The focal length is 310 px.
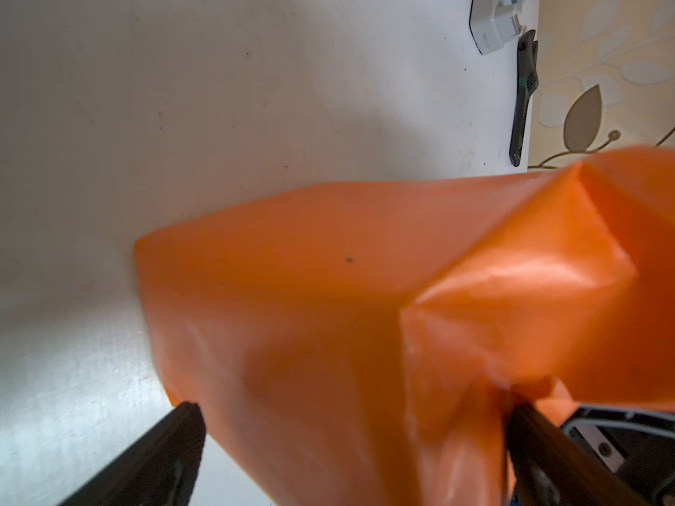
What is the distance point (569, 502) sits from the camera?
0.067 metres

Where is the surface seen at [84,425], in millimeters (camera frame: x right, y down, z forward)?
(-97, 62, 128)

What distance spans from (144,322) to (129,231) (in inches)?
1.44

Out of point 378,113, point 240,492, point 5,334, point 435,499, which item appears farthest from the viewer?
point 378,113

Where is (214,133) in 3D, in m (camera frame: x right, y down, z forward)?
(-0.057, -0.053, 0.148)

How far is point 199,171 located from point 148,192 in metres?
0.023

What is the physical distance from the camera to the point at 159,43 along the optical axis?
0.423 ft

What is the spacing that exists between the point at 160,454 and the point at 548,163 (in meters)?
0.730

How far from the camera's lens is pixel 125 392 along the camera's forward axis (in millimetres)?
136

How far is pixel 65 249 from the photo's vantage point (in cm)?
11.8

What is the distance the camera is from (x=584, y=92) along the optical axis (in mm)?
546

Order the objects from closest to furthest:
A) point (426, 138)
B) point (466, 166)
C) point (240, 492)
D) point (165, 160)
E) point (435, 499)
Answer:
point (435, 499) → point (165, 160) → point (240, 492) → point (426, 138) → point (466, 166)

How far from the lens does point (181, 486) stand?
0.292 feet

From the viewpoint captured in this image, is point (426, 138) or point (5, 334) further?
point (426, 138)

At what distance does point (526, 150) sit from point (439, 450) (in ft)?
2.001

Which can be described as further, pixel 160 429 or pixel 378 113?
pixel 378 113

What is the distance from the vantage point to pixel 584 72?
542mm

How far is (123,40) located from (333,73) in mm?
114

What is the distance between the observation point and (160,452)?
79 mm

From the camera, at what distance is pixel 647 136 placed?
0.494 m

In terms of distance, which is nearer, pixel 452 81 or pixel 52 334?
pixel 52 334

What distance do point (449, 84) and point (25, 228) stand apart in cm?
33.5

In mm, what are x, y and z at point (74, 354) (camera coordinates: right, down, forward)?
(-97, 35, 123)
